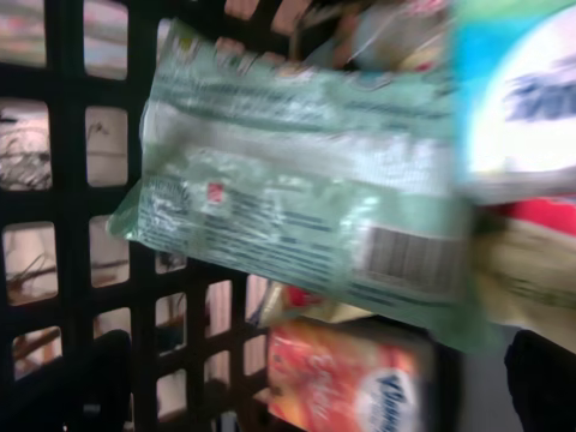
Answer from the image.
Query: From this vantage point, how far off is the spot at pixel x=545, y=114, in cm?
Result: 6.4 centimetres
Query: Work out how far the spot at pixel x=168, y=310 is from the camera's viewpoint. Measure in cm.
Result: 15.4 centimetres
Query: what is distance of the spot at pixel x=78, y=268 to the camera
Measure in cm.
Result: 13.0 centimetres
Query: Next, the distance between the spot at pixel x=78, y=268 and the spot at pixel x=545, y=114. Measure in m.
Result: 0.134 metres
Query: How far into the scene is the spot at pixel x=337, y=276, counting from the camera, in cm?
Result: 9.7 centimetres
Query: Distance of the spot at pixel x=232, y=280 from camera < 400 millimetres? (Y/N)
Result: Y
